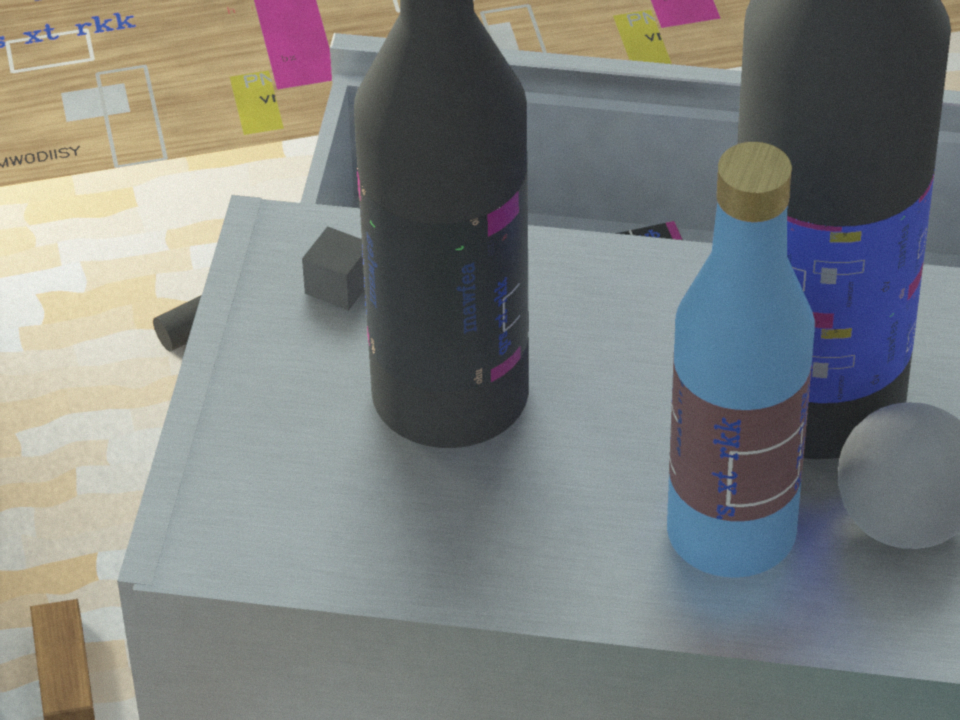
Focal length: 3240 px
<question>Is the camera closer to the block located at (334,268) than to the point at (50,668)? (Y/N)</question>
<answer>Y</answer>
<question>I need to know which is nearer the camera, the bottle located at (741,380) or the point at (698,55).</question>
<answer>the bottle located at (741,380)</answer>
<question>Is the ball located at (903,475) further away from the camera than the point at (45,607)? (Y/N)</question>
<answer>N</answer>
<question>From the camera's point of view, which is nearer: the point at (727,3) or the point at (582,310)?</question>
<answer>the point at (582,310)</answer>
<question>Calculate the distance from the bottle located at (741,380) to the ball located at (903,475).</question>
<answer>around 0.1 metres</answer>
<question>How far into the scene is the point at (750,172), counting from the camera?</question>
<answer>around 1.3 metres</answer>
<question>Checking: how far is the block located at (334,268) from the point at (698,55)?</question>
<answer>around 1.7 metres</answer>
